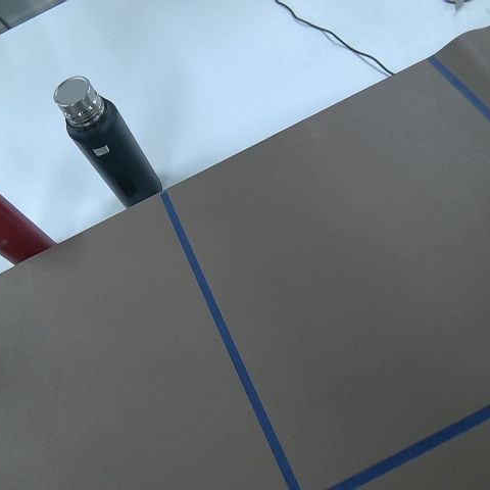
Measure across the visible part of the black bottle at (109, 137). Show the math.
True size ≈ 6.5 cm
Endpoints: (83, 153), (126, 127)
Size in pixels = √((126 - 83)² + (153 - 127)²) = 50 px
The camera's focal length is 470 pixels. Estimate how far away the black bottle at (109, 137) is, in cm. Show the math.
Depth = focal length · true size / size in pixels = 470 · 6.5 / 50 = 61.1 cm
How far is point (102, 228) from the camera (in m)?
0.626
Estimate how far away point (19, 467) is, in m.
0.507
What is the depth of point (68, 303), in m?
0.586
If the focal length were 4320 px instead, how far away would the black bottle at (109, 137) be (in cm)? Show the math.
Depth = focal length · true size / size in pixels = 4320 · 6.5 / 50 = 561.6 cm
